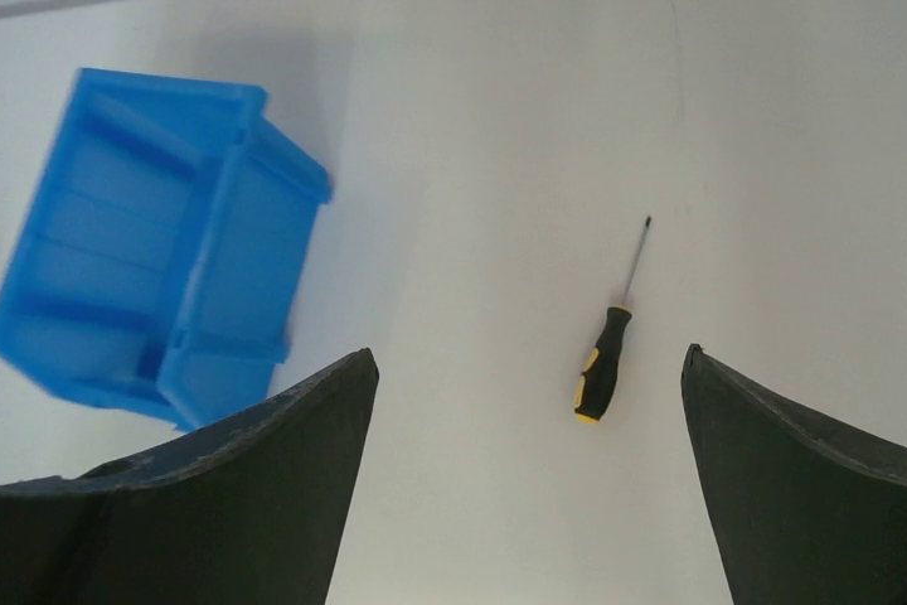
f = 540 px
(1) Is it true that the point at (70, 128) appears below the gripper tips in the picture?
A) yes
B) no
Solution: B)
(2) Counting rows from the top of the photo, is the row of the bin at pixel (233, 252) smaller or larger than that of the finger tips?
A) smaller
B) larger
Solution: A)
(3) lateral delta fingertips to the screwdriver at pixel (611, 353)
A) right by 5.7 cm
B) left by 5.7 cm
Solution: A)
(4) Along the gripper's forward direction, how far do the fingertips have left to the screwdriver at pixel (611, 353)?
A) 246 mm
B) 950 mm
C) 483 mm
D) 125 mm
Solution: D)
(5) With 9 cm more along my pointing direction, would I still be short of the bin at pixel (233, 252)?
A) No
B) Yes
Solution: B)
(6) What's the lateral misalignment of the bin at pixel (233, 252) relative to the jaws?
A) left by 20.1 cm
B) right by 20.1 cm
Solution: A)
